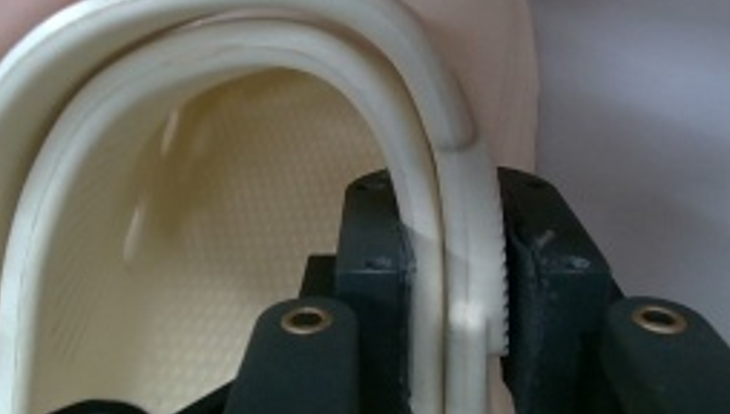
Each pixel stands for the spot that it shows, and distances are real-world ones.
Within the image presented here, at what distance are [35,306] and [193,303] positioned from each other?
2.97 inches

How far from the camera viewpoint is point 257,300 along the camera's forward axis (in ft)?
0.592

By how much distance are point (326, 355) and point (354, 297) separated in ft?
0.040

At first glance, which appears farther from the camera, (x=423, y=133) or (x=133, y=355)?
(x=133, y=355)

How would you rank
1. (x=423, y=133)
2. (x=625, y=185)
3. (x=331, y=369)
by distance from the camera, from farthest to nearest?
(x=625, y=185) → (x=423, y=133) → (x=331, y=369)

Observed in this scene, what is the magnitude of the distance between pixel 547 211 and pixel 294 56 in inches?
1.69

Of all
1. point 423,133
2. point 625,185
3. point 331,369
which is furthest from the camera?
point 625,185

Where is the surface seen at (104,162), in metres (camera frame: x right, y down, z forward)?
(-0.047, -0.008, 0.114)

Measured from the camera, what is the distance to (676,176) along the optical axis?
6.56 inches

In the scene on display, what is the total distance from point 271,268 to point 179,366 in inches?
1.47

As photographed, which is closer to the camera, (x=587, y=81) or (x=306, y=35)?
(x=306, y=35)

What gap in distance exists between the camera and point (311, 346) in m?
0.069

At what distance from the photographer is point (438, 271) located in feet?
0.275

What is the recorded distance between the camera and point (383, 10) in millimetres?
85

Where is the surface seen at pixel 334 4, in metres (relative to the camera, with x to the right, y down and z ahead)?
(-0.004, -0.028, 0.086)

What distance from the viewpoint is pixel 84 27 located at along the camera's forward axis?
0.298 feet

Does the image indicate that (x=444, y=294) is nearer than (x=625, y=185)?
Yes

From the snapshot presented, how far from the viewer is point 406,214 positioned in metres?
0.086

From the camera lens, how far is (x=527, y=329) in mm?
79

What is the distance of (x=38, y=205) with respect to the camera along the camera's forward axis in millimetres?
103

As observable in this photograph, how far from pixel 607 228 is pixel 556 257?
3.86 inches

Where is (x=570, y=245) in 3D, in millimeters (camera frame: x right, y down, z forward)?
(27, 5, 80)
